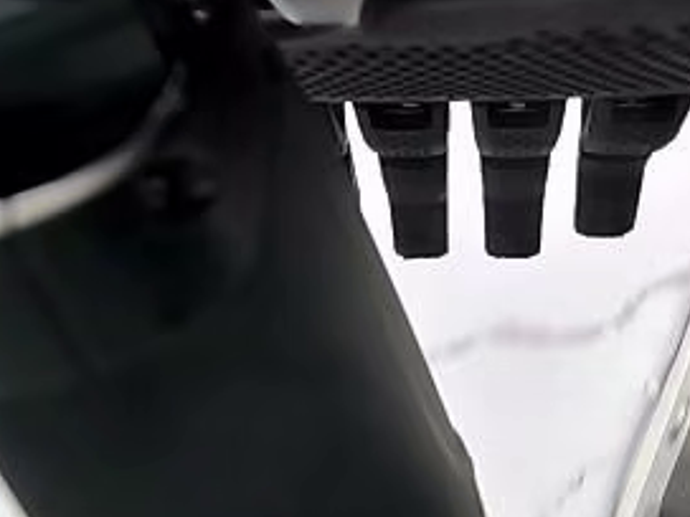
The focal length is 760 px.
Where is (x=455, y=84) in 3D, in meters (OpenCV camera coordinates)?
(0.012, -0.019, 0.083)

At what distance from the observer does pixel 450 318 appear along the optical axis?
56.6 centimetres

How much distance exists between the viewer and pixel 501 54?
0.07m

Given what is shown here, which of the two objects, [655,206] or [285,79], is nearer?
[285,79]

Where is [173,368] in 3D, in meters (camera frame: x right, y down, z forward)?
(-0.012, 0.008, 0.056)

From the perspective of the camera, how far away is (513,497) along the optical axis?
53.2cm

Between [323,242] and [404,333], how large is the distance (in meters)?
0.01

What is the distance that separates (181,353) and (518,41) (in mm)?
41

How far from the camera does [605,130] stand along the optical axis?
0.423 ft

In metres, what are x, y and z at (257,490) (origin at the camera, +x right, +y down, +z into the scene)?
(-0.007, 0.018, 0.061)

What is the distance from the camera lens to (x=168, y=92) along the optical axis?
5.5cm

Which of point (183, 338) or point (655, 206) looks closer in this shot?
point (183, 338)

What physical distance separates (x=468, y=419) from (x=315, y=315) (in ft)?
1.68

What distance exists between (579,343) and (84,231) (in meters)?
0.52

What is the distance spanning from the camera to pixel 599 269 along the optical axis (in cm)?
54.3

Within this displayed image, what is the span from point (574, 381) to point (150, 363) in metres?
0.52

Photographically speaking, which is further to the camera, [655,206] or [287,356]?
[655,206]

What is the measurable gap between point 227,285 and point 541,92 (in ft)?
0.15

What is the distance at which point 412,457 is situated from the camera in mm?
66

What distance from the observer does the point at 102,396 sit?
0.06 metres

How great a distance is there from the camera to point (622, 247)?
0.54 meters
